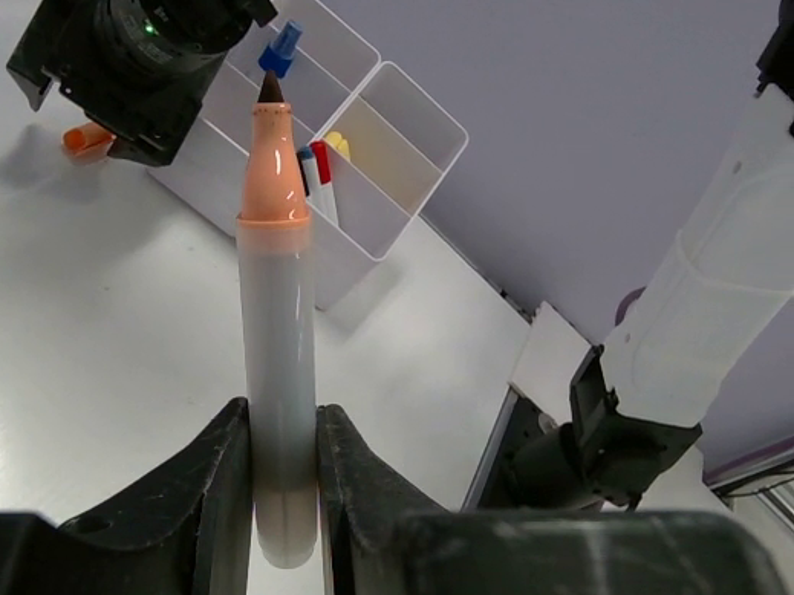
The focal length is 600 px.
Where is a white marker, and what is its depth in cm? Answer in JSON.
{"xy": [279, 355], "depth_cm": 11.6}
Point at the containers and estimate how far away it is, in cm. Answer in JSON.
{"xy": [367, 149], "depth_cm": 48.1}
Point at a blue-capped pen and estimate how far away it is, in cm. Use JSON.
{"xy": [280, 45], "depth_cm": 43.0}
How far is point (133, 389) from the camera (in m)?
0.347
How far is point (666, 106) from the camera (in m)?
0.567
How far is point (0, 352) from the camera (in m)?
0.315
